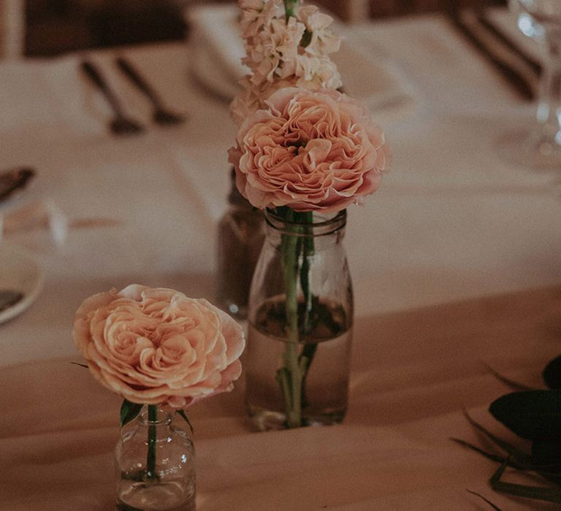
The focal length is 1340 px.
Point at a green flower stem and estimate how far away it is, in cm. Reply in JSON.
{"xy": [294, 326], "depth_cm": 82.1}
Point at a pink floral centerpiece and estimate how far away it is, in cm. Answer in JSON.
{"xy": [156, 374], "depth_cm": 68.6}
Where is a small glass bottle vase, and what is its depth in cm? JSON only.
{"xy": [299, 322], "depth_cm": 82.7}
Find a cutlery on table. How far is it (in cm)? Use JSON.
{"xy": [494, 59], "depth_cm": 131.7}
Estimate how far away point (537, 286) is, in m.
0.997
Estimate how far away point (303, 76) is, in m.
0.782
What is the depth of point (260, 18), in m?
0.771
